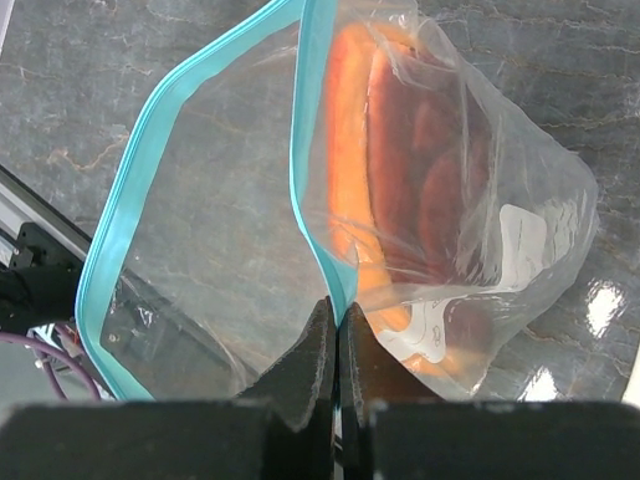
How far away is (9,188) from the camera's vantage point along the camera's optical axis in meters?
0.596

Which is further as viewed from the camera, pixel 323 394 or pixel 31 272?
pixel 31 272

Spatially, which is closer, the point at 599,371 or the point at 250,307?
the point at 599,371

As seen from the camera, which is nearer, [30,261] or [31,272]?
[31,272]

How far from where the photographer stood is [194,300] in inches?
18.75

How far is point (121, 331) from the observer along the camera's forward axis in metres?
0.520

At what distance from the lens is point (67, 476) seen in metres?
0.032

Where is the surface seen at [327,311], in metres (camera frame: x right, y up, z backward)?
(0.002, -0.019, -0.132)

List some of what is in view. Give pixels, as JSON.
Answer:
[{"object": "orange-and-maroon papaya slice", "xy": [410, 156]}]

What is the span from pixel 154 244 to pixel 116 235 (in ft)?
1.029

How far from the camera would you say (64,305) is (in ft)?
1.681

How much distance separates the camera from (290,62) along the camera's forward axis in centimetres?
43.6

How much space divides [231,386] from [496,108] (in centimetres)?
33.5

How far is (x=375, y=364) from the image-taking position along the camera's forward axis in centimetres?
9.3

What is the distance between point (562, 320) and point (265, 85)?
31.6 cm

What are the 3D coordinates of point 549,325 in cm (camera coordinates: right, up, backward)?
(16.2, -6.0, -33.1)

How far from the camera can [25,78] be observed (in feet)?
1.875

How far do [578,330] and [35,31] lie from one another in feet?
2.045
